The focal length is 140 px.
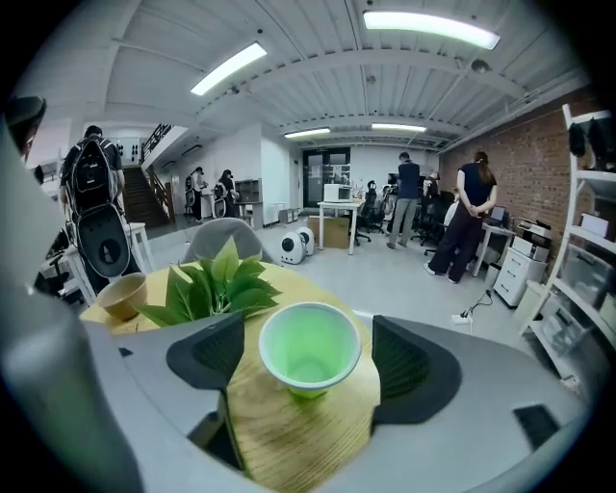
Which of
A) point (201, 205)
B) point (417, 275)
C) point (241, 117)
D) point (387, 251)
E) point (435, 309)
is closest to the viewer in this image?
point (435, 309)

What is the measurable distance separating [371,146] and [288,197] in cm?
328.0

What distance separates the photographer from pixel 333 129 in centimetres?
348.5

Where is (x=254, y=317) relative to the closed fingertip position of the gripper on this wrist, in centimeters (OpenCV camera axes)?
(-7.3, 5.9, 9.9)

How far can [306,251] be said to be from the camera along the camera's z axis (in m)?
2.031

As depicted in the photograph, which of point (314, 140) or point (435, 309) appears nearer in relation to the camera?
point (435, 309)

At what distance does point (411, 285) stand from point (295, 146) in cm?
541.7

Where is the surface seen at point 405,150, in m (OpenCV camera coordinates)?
(3.191, -3.032, 3.633)

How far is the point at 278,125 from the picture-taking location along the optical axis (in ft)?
11.255

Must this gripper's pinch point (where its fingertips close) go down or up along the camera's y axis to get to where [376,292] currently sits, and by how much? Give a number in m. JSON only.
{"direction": "down", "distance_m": 0.429}

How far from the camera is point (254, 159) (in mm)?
3340

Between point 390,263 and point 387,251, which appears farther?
point 387,251

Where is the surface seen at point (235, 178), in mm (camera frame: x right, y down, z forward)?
(-2006, -1889, 3675)

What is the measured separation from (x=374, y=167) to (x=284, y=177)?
2.987 m

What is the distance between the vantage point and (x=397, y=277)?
5.173ft

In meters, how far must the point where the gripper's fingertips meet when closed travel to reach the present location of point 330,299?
0.156

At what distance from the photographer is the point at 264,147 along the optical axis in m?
3.302

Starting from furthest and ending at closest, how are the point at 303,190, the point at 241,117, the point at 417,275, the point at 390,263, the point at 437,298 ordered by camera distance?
the point at 303,190
the point at 241,117
the point at 390,263
the point at 417,275
the point at 437,298

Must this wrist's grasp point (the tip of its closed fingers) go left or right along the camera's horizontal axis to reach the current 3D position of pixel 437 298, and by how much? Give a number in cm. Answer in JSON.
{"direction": "right", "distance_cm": 138.7}

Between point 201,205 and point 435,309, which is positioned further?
point 201,205

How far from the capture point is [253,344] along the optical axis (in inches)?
6.44

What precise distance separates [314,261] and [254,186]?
273.5 cm

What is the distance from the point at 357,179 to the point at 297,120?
102.81 inches

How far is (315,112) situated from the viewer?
9.013 ft

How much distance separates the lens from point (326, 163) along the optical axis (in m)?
4.881

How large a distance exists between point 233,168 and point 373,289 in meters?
4.412

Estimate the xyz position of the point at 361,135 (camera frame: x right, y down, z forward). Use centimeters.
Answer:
(158.2, -314.8, 343.0)
